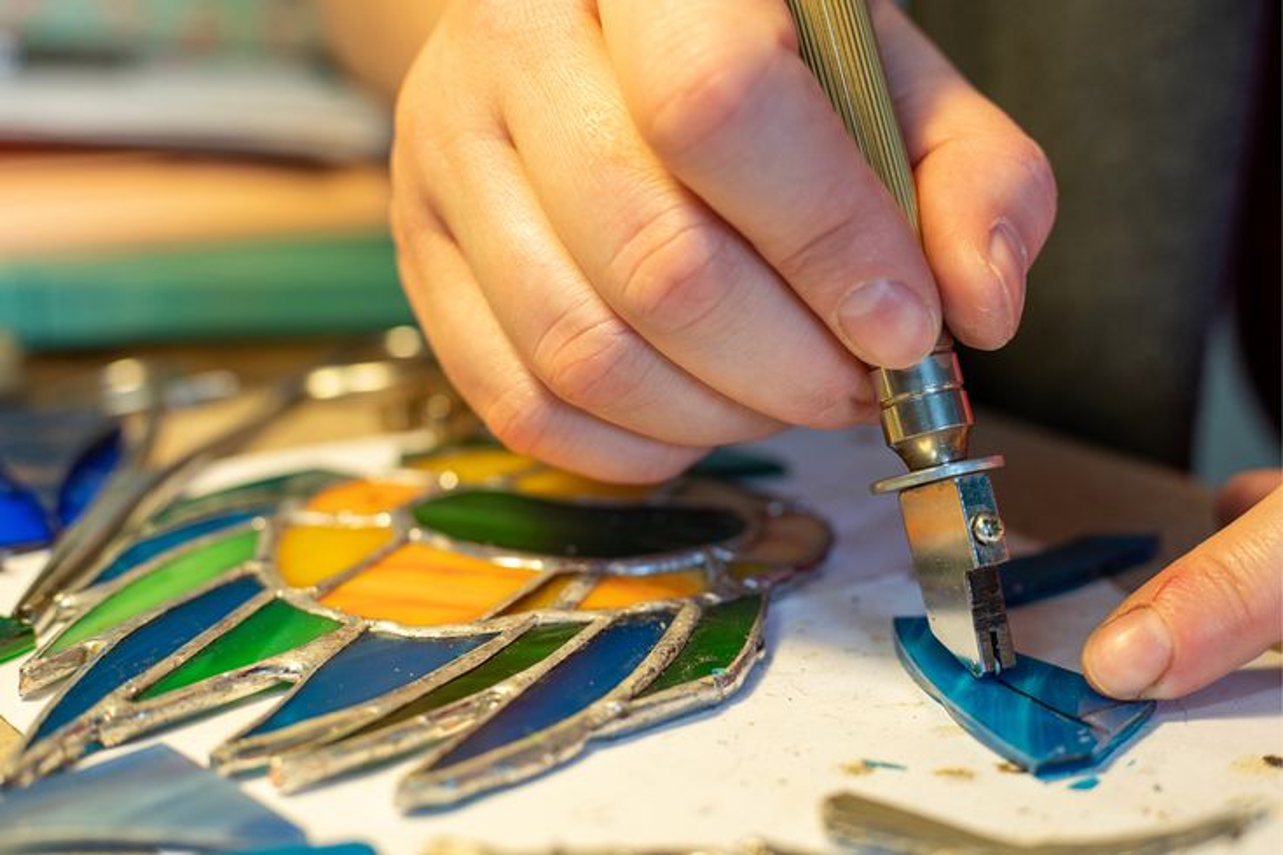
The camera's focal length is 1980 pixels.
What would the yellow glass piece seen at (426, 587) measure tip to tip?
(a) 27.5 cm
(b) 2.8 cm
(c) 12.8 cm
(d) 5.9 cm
(b)

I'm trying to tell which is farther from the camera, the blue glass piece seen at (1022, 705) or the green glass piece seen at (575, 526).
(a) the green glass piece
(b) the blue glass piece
(a)

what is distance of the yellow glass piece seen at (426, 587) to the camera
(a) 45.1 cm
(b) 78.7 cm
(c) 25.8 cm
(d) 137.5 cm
(c)

